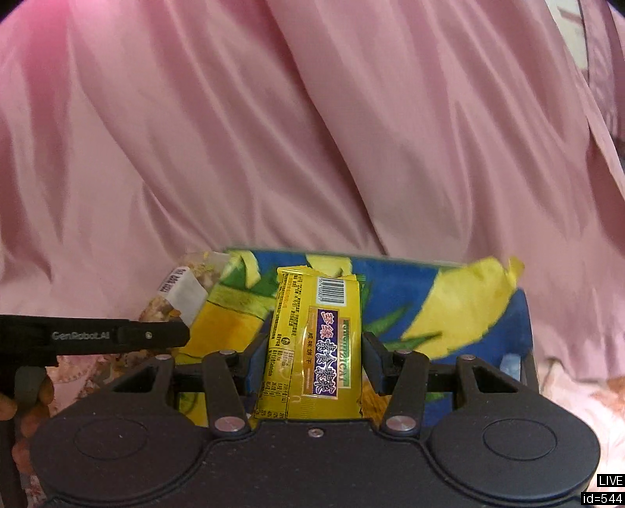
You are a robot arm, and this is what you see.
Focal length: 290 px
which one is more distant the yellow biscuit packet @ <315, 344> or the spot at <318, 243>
spot at <318, 243>

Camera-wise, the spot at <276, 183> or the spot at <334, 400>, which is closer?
spot at <334, 400>

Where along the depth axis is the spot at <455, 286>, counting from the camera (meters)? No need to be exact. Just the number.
0.28

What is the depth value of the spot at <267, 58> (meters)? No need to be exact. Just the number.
0.28

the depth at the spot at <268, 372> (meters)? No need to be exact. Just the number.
0.12

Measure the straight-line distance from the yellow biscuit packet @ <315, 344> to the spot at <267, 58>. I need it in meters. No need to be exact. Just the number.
0.33

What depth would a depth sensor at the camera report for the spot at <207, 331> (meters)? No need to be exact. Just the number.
0.30

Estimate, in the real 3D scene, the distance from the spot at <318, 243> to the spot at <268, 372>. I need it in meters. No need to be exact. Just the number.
0.27

